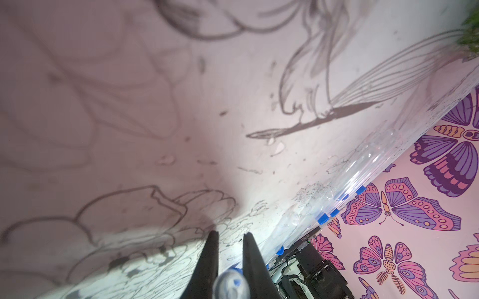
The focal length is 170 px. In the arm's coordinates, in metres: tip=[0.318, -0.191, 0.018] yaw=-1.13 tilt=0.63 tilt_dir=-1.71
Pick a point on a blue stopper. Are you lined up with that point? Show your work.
Blue stopper: pixel (323, 219)
Going straight down, the gripper lands at: (225, 229)
Error right in the image ≈ 0.143 m
Error up in the image ≈ -0.131 m (measured in the arm's xy plane; from this camera angle, the point appears above the landing spot)
Image right, in the arm's axes = (cos(yaw), sin(yaw)) = (cos(-1.13), sin(-1.13)) = (0.427, -0.904)
Image up, in the arm's axes = (-sin(yaw), cos(yaw)) = (0.904, 0.427)
Move = error right · image right + error up · image up = 0.143 · (0.427, -0.904) + (-0.131) · (0.904, 0.427) = (-0.057, -0.185) m
Target = tip + move = (0.318, -0.191) + (-0.057, -0.185) = (0.261, -0.376) m
Length of the move = √((-0.057)² + (-0.185)²) = 0.194 m
Lined up (within 0.02 m)? 0.194 ≥ 0.02, so no
